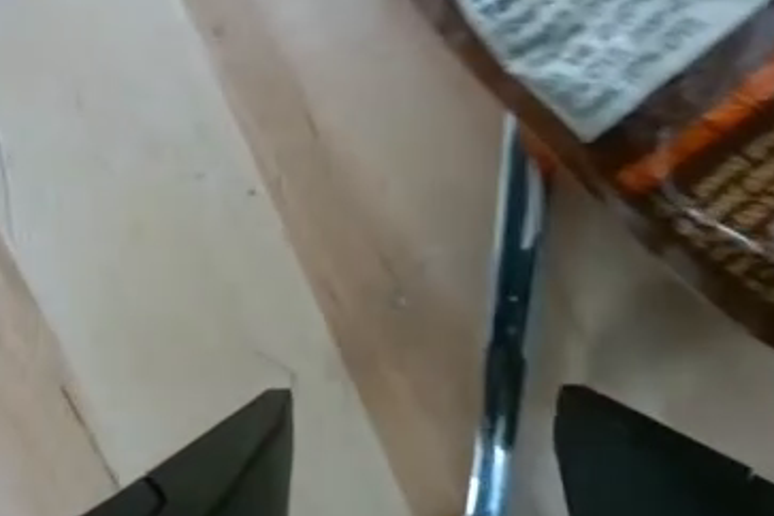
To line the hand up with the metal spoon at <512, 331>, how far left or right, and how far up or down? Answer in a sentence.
The lateral and vertical move bringing the gripper in line with the metal spoon at <512, 331> is 14 millimetres to the right and 10 millimetres up.
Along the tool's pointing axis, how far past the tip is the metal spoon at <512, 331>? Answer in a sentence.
Depth-wise, along the approach, the metal spoon at <512, 331> lies in front of the fingers by 9 millimetres.
